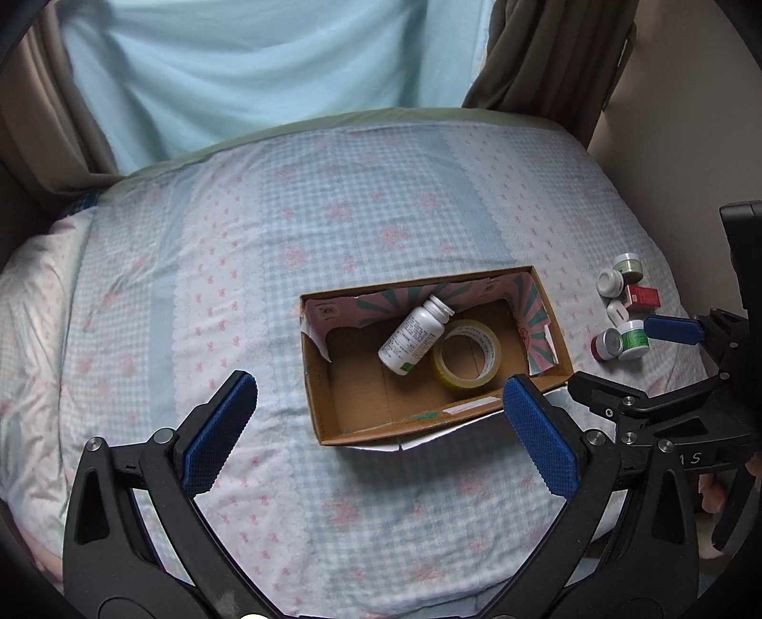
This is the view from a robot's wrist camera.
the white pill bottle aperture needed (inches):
1.9
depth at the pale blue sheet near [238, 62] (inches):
22.8
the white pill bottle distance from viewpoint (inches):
13.9
